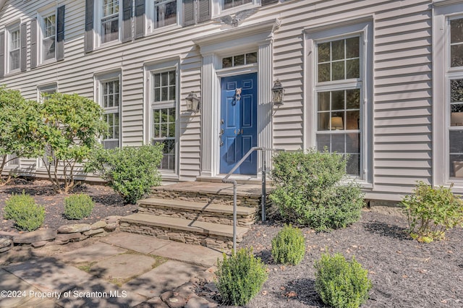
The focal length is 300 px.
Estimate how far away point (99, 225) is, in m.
4.66
